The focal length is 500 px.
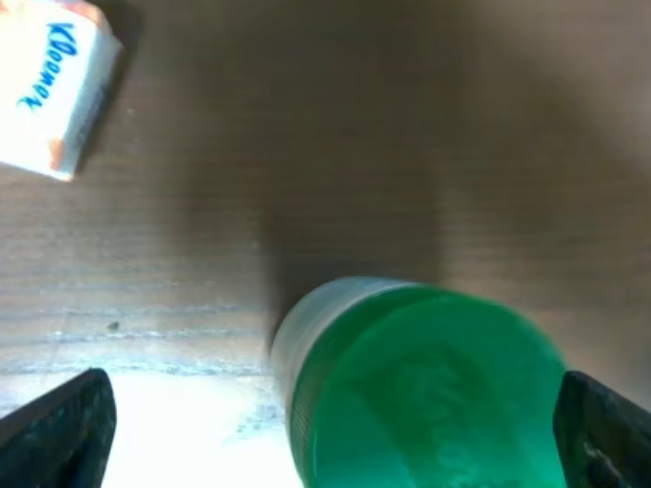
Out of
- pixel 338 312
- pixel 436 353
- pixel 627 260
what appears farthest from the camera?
pixel 627 260

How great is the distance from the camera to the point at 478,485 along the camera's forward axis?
3.97 inches

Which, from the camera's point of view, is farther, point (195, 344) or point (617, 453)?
point (195, 344)

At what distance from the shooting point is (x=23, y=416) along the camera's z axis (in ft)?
0.258

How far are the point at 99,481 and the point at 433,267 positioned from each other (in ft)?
0.454

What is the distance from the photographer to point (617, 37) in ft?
0.720

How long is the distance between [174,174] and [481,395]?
0.419ft

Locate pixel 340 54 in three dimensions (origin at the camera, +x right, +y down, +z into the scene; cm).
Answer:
(0.6, -7.4, 19.3)

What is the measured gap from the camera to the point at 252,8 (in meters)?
0.187

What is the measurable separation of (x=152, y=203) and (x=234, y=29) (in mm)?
72

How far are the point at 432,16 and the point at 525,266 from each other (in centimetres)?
11.0

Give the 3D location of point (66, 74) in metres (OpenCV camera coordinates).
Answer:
(-0.075, -0.049, 0.143)

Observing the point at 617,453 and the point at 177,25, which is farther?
the point at 177,25

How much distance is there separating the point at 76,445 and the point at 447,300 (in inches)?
2.96

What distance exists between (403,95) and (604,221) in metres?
0.104

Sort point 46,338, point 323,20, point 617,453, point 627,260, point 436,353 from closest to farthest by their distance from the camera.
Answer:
point 617,453 < point 436,353 < point 46,338 < point 323,20 < point 627,260

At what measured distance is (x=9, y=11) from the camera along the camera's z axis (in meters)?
0.141

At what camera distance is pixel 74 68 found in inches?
5.67

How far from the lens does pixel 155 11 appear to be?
0.180m

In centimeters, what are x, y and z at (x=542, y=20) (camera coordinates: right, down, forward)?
(9.4, -9.7, 21.2)

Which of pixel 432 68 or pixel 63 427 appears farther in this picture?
pixel 432 68

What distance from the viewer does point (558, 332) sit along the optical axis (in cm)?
20.6

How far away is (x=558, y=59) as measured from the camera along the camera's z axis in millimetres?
213
